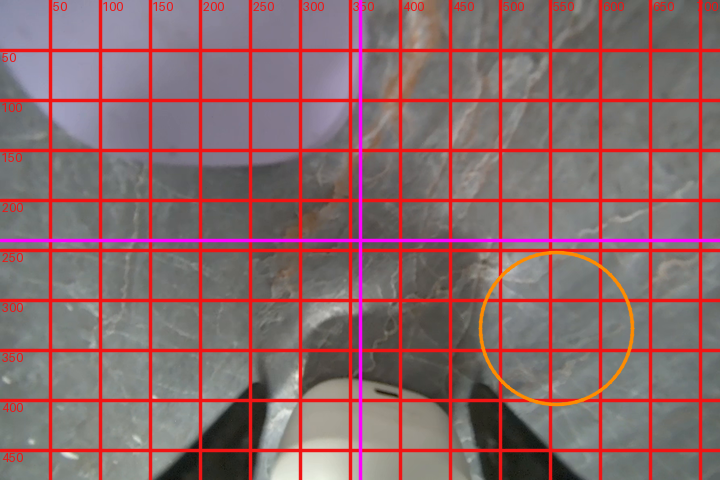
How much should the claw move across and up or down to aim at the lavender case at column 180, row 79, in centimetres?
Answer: 3.0cm left, then 9.0cm up
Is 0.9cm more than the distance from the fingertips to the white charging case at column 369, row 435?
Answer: no
